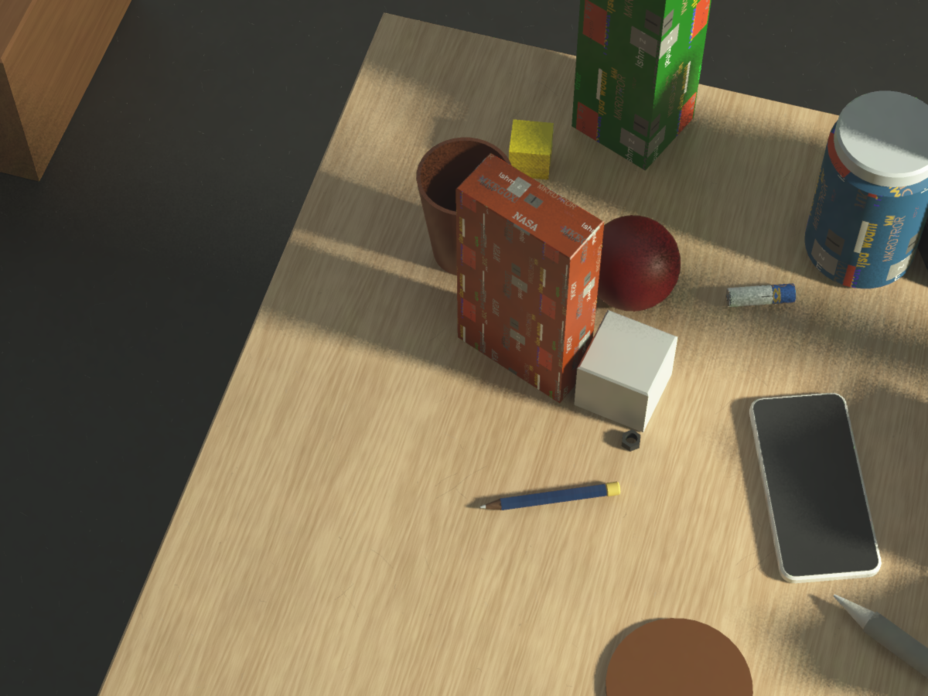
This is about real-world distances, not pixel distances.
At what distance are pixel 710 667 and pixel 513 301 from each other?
0.924 ft

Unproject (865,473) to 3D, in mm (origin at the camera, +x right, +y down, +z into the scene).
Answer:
(285, 89, 1418)

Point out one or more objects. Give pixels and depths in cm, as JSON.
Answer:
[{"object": "box", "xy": [526, 275], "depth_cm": 134.5}, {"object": "block", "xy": [625, 370], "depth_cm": 140.1}]

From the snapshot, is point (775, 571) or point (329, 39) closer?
point (775, 571)

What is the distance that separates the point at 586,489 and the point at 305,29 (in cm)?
154.9

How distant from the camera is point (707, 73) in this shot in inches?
109.12

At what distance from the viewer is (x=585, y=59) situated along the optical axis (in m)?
1.50

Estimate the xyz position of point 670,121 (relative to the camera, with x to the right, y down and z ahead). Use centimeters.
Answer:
(15.9, -17.5, 154.4)

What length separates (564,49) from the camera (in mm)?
2796

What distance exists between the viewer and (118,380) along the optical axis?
8.247 ft

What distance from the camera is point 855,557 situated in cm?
137.5

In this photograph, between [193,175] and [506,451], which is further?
[193,175]

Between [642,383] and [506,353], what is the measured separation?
0.357 ft

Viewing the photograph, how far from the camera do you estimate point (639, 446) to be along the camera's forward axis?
142.7cm

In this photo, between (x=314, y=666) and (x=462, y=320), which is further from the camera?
(x=462, y=320)

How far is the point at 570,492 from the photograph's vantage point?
1.40 metres

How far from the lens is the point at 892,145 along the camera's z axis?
1394 millimetres

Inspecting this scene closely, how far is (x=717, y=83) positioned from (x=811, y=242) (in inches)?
51.26
